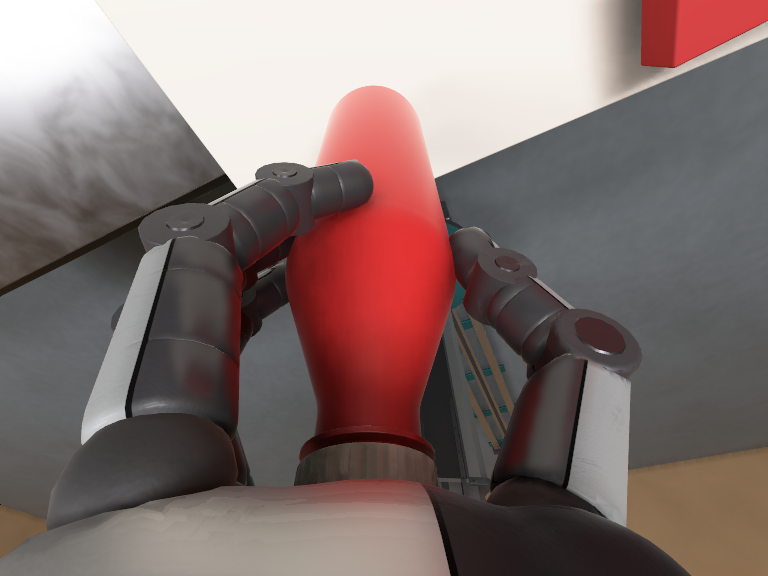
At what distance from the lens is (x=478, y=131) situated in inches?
11.67

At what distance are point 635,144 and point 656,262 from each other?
60.3 centimetres

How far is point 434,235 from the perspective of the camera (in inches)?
4.64

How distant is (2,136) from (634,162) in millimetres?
1605

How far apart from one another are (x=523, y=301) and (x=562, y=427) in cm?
4.0

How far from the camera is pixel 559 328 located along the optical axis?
90 millimetres

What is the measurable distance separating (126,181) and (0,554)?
16.663 ft

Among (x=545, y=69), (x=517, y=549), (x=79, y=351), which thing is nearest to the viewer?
(x=517, y=549)

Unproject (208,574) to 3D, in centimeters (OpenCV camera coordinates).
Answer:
(-1.4, 2.3, 2.8)

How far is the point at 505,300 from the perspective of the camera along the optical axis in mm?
105

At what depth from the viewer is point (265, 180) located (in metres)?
0.092

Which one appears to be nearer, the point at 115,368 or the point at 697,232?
the point at 115,368

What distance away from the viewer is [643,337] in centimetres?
185.6

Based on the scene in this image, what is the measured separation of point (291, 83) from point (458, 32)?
13.1 cm

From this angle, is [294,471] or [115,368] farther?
[294,471]

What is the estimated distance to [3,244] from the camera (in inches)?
16.54

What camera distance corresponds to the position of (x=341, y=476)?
0.229 ft

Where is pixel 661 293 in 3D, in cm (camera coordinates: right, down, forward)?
(132.2, 2.6, 165.9)

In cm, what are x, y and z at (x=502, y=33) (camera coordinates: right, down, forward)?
(8.6, -18.5, 25.3)

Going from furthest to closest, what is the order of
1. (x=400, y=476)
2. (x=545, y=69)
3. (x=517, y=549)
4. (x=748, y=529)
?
(x=748, y=529)
(x=545, y=69)
(x=400, y=476)
(x=517, y=549)

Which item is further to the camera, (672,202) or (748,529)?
(748,529)

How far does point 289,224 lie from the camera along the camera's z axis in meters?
0.094

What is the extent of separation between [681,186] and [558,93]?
1452 millimetres
